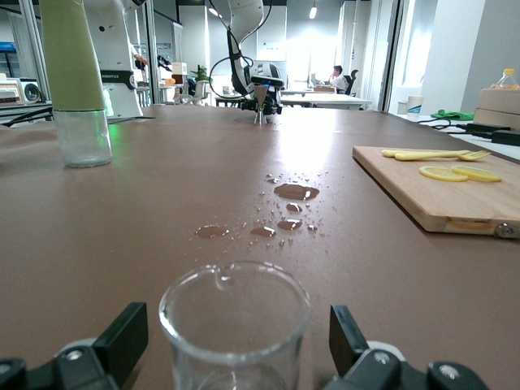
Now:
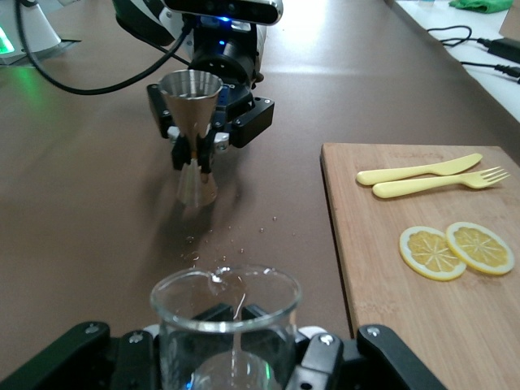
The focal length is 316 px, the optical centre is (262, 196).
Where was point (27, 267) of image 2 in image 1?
[155, 180]
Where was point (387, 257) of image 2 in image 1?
[412, 174]
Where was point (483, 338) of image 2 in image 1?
[486, 195]
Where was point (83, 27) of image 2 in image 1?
[153, 113]
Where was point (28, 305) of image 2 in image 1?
[163, 189]
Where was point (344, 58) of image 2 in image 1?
[356, 128]
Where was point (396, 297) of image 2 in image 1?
[423, 183]
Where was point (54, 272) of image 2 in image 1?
[175, 181]
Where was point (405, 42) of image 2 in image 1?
[401, 125]
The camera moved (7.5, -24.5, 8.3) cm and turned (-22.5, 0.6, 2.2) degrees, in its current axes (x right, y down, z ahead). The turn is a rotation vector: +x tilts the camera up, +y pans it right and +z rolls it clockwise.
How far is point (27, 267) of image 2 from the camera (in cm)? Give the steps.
In image 1: (155, 180)
Lens distortion: small
With the camera's turn undone = (155, 180) rotated by (22.5, -0.6, -2.2) degrees = (137, 51)
Parallax in y = 51 − 267 = -216 px
Pixels from centre = 51 − 196 = -145 px
Depth = (focal length × move down − pixels from centre × move ahead) / parallax = (316 × (-24.5) − (-145) × 8.3) / (-216) = (-7742 − (-1203.5)) / (-216) = -6538.5 / (-216) = 30.3 cm
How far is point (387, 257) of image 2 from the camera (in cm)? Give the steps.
In image 1: (412, 174)
Lens distortion: small
With the camera's turn undone = (412, 174) rotated by (22.5, -0.6, -2.2) degrees = (422, 32)
Parallax in y = 32 − 257 = -225 px
Pixels from centre = 32 − 196 = -164 px
Depth = (focal length × move down − pixels from centre × move ahead) / parallax = (316 × (-24.5) − (-164) × 8.3) / (-225) = (-7742 − (-1361.2)) / (-225) = -6380.8 / (-225) = 28.4 cm
